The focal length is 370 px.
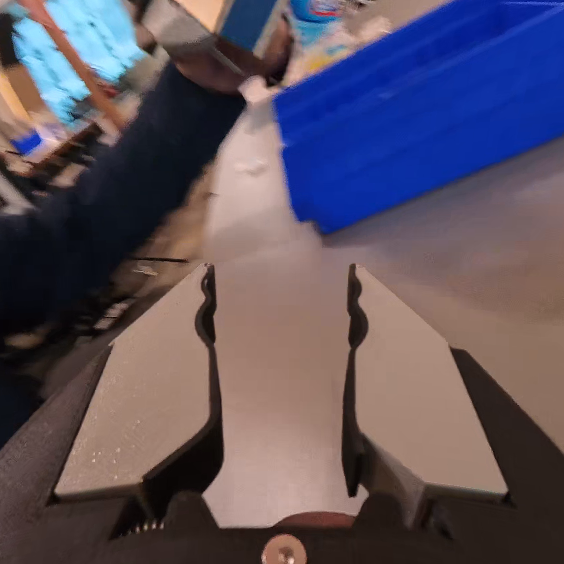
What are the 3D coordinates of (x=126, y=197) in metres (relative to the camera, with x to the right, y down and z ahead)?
(-0.169, -0.090, 0.410)

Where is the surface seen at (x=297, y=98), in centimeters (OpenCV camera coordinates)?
(2.0, -23.0, 48.5)

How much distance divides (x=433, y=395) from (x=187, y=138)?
1.199 ft

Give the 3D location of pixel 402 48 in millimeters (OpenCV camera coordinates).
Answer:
(143, -276, 460)

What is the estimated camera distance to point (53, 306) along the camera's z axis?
1.414 feet

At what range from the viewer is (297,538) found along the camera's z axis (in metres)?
0.05

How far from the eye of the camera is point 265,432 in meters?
0.24

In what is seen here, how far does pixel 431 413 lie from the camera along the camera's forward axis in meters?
0.07

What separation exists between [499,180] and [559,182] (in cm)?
4.5

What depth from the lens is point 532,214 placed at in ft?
0.92

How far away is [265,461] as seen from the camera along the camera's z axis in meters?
0.22

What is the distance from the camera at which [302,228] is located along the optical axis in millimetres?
416

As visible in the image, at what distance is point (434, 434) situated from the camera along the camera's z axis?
2.73 inches

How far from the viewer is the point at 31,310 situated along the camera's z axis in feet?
1.37
